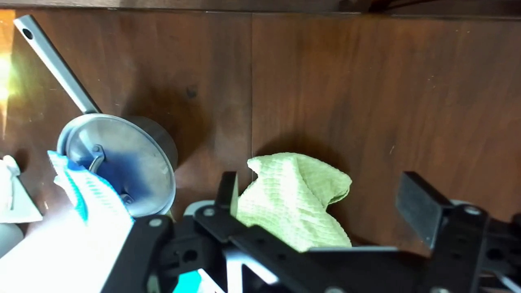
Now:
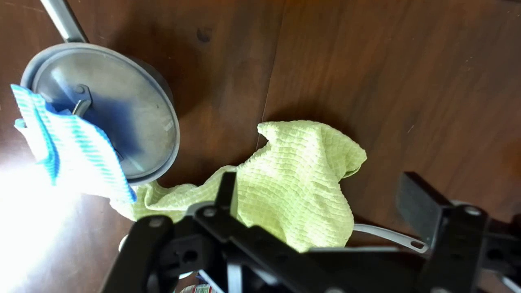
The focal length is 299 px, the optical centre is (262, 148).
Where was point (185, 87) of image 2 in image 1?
[184, 135]
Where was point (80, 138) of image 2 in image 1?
[92, 187]
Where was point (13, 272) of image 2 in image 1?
out of view
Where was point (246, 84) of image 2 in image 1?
[233, 126]
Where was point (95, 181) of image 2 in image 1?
[111, 221]
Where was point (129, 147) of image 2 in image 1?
[138, 190]
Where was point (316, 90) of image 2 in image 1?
[293, 125]
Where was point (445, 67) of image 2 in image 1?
[409, 88]
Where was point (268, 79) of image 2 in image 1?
[250, 120]
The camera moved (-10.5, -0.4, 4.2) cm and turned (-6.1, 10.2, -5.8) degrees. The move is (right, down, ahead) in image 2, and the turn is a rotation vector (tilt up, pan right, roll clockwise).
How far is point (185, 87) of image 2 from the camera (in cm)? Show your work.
Match in image 1: (184, 135)
Lens distortion: small
With the camera's turn undone = (184, 135) rotated by (6.1, -10.2, 5.8) degrees = (126, 90)
Disparity in x = 126 - 185 = -59 px
Pixels from centre = 126 - 262 = -136 px
Depth = (focal length × move right - pixels from centre × move ahead) / disparity = (299 × (-10.5) - (-136) × 4.2) / (-59) = (-3139.5 - (-571.2)) / (-59) = -2568.3 / (-59) = 43.5 cm
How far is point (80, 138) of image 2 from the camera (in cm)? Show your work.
Match in image 1: (92, 187)
Lens distortion: small
With the camera's turn undone = (92, 187) rotated by (6.1, -10.2, 5.8) degrees = (12, 135)
Disparity in x = 12 - 80 = -68 px
Pixels from centre = 12 - 262 = -250 px
Depth = (focal length × move right - pixels from centre × move ahead) / disparity = (299 × (-10.5) - (-250) × 4.2) / (-68) = (-3139.5 - (-1050)) / (-68) = -2089.5 / (-68) = 30.7 cm
